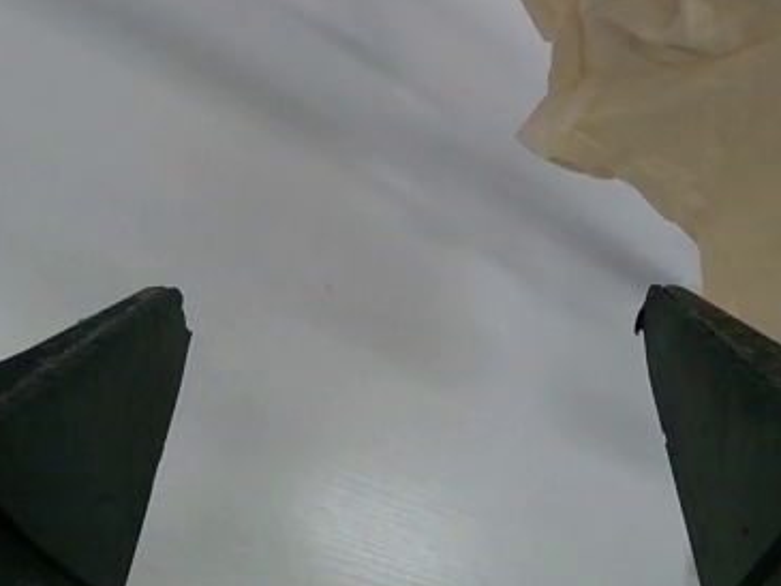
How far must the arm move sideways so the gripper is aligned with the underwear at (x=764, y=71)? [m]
Right by 0.127 m
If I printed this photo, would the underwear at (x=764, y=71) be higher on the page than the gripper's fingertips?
Yes
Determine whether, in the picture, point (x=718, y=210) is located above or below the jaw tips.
Above
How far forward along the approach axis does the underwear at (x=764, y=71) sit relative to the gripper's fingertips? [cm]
About 15.9 cm
